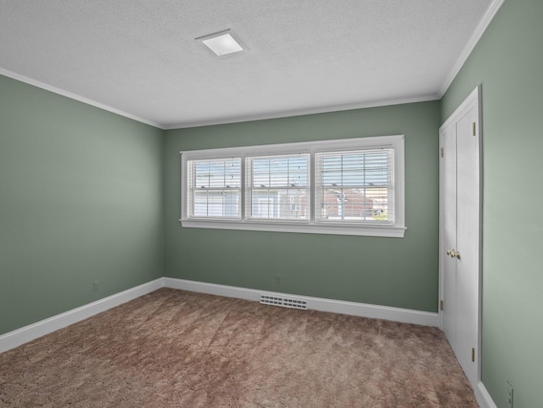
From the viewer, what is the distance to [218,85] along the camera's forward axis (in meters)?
3.03

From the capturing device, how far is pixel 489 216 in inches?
78.0

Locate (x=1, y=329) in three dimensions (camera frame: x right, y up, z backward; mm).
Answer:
(-2543, -1176, -2640)

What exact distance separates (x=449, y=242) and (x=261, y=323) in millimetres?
2201

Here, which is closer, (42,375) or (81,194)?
(42,375)

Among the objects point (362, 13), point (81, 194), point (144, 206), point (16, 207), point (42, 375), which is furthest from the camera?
point (144, 206)

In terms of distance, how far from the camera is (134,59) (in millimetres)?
2439

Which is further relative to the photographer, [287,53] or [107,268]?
[107,268]

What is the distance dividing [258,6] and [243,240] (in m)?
3.06

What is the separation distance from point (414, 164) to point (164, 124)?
3.68m

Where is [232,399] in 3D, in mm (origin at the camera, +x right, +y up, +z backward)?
(-288, -1420, -2108)

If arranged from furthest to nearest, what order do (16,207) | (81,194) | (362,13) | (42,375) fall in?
(81,194)
(16,207)
(42,375)
(362,13)

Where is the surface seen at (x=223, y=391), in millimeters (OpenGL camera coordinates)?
(-366, -1421, -2203)

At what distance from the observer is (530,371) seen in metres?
1.50

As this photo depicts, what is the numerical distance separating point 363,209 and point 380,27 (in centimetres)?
213

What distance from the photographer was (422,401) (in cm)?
215

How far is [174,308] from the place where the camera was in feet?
12.6

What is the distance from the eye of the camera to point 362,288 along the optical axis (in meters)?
3.69

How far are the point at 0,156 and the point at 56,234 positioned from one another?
0.95m

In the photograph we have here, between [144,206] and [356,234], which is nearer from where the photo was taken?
[356,234]

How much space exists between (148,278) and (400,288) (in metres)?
3.56

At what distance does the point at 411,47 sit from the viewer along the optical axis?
2.32 m

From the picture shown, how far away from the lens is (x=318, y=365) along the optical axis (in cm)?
258
